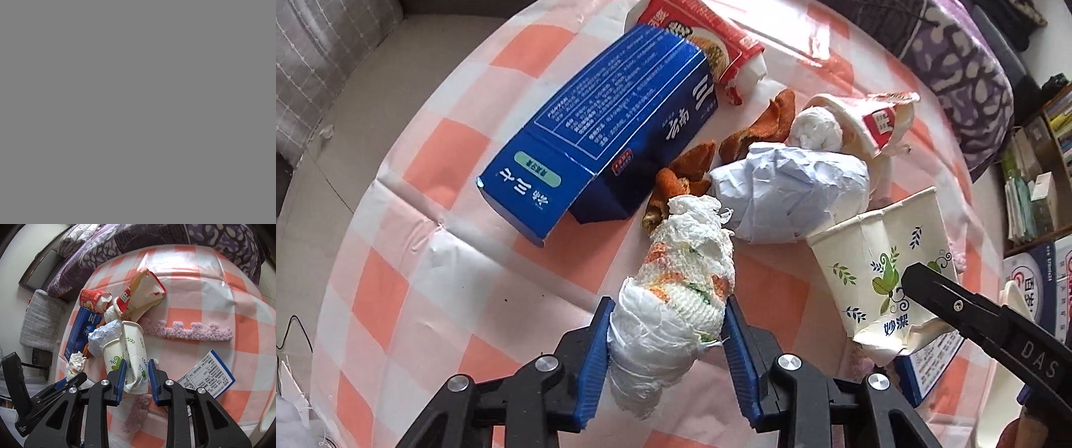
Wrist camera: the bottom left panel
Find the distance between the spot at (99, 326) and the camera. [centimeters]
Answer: around 23 centimeters
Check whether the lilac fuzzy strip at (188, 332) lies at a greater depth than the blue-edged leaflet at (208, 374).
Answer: yes
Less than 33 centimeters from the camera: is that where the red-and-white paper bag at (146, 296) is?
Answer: yes
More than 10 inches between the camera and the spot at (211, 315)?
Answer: no
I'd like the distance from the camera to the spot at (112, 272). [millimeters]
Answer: around 278 millimeters
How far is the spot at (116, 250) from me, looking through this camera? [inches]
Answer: around 13 inches
